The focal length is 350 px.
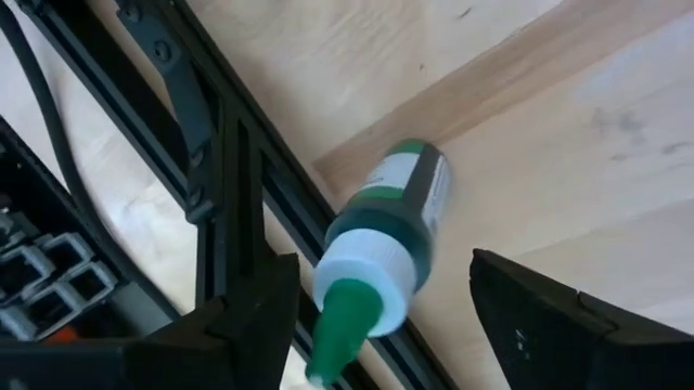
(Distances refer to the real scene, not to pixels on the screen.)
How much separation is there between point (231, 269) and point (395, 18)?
13.0 centimetres

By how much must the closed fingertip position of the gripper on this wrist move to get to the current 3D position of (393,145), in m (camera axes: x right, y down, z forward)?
(0.012, -0.046, 0.071)

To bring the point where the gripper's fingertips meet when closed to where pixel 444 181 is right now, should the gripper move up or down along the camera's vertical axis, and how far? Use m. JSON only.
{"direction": "up", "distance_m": 0.027}

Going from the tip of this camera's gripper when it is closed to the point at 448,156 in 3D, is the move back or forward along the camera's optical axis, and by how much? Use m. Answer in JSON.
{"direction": "forward", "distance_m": 0.066}

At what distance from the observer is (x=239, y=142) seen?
0.178m

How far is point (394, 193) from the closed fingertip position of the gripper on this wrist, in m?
0.025

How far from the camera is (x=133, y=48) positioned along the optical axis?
21.4cm

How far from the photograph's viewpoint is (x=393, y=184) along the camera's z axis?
0.424 ft

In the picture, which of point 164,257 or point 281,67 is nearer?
point 281,67

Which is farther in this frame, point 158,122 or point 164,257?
point 164,257

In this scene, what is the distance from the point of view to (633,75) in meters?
0.136

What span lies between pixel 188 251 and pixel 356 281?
0.228m

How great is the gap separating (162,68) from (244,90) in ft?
0.135

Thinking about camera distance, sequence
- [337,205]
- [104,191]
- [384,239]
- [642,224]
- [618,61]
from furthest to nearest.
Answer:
[104,191] > [337,205] > [642,224] > [618,61] > [384,239]

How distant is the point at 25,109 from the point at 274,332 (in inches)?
12.68

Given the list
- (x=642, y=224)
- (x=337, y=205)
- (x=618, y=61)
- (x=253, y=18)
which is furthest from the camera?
(x=337, y=205)

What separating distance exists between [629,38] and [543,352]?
0.423ft

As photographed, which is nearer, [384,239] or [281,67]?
[384,239]

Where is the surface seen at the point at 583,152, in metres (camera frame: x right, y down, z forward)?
(0.103, -0.021, 0.153)

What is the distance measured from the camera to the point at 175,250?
28.5cm

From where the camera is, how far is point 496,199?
176 millimetres

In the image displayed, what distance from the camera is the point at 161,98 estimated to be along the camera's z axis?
22.3 centimetres

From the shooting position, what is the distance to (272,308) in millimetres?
79

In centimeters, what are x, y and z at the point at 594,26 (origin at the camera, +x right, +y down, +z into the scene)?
(9.4, -6.6, 13.4)

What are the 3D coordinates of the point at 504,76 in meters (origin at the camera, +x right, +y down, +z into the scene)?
(0.067, -0.053, 0.152)

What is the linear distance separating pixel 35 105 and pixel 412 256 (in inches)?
12.60

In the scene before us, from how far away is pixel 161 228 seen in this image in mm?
279
